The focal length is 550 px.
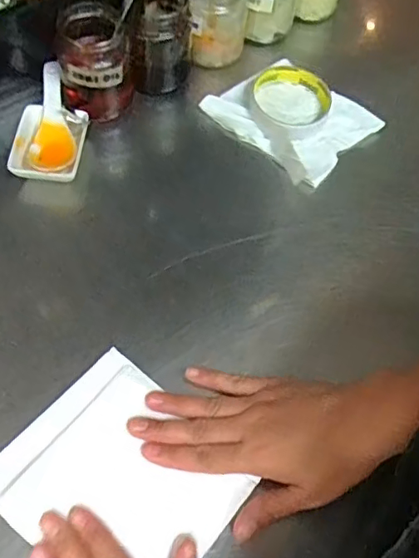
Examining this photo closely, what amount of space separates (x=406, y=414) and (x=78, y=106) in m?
0.408

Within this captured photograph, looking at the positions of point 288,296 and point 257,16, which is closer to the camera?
point 288,296

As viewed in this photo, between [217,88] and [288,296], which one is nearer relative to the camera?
[288,296]

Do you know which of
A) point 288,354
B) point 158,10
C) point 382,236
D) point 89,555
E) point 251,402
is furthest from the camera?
point 158,10

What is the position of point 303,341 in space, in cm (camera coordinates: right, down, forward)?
(7.7, 5.2, 45.0)

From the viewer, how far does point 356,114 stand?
1.904ft

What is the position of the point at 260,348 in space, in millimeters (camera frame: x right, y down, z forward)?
(42, 57, 451)

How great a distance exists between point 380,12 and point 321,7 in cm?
29.2

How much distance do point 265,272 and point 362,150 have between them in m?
0.177

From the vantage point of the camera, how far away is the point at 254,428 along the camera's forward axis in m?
0.379

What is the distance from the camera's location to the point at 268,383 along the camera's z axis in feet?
1.322

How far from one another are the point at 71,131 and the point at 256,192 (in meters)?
0.183

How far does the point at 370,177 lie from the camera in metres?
0.542

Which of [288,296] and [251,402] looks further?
[288,296]

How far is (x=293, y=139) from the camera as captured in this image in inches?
21.80

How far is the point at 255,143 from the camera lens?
1.819ft

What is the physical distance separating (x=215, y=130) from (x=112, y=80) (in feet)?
0.376

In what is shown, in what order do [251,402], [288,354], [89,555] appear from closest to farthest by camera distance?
1. [89,555]
2. [251,402]
3. [288,354]

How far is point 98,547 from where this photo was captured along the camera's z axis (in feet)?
1.137

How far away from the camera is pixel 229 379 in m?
0.417

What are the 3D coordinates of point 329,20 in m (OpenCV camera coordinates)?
(0.135, -0.290, 0.643)

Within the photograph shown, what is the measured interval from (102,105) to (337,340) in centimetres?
32.2

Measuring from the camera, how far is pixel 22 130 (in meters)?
0.518
